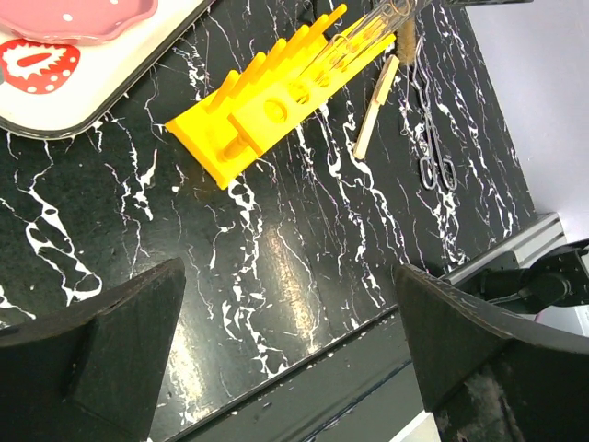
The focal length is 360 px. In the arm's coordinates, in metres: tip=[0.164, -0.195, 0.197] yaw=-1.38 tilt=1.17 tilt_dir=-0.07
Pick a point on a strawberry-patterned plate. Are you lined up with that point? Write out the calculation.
Strawberry-patterned plate: at (72, 22)
Going straight down, the gripper lands at: (178, 288)
Offset right in the image ≈ -0.107 m
Offset up in the image ≈ 0.209 m
Image right, in the arm's axes = (cos(yaw), sin(yaw)) = (cos(-1.38), sin(-1.38)) = (0.190, -0.982)
Image up, in the arm's axes = (-sin(yaw), cos(yaw)) = (0.982, 0.190)
Move = offset right × image right + offset up × image up = -0.107 × (0.190, -0.982) + 0.209 × (0.982, 0.190) = (0.185, 0.145) m
Goal = tip + move = (0.164, -0.195) + (0.185, 0.145) = (0.349, -0.050) m
Length of the move = √(0.185² + 0.145²) = 0.235 m
Lined up (within 0.02 m)? 0.235 ≥ 0.02, so no
